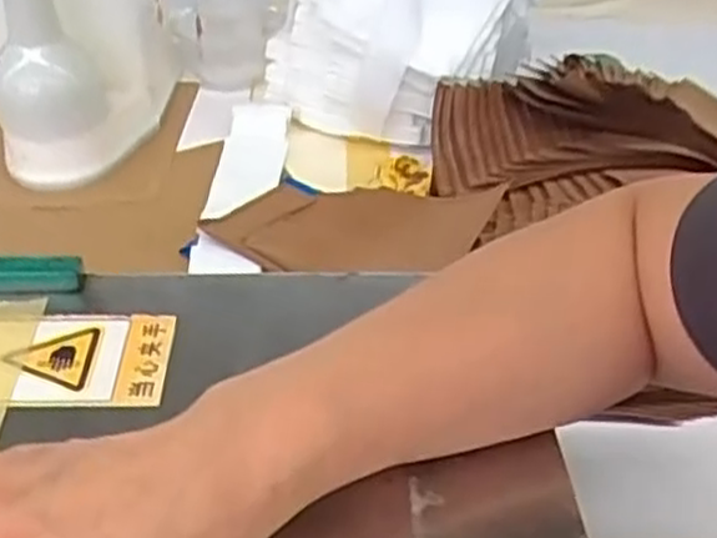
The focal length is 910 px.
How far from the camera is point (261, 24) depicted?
36.89 inches

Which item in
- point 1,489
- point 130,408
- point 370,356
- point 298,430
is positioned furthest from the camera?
point 130,408

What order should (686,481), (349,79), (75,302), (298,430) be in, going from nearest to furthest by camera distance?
(298,430) < (75,302) < (686,481) < (349,79)

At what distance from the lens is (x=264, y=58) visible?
0.93 meters

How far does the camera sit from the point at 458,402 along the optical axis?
32.8 centimetres

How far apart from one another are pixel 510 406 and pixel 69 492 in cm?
16.2

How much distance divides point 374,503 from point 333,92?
1.761 ft

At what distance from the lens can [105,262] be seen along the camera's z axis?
735 millimetres

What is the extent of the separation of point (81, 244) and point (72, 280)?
32.0 cm

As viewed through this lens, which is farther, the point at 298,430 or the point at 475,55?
the point at 475,55

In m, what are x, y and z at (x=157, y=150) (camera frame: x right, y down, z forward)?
(-0.179, -0.105, 0.814)

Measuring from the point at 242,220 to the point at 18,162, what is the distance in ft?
0.72

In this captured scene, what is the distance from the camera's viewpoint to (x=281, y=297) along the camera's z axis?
1.432 ft

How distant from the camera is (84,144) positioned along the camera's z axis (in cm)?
78.9

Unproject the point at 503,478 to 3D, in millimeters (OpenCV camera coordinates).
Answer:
(55, 80, 343)

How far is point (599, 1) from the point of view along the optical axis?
3.888 ft

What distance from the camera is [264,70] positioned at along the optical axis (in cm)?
91.6

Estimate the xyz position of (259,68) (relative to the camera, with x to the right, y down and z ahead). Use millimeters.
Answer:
(-102, -207, 953)

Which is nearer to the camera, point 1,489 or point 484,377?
point 1,489

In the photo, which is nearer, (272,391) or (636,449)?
(272,391)

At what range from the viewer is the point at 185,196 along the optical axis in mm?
764

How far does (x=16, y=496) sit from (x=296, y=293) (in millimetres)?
201

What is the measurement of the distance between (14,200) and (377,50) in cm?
32.7
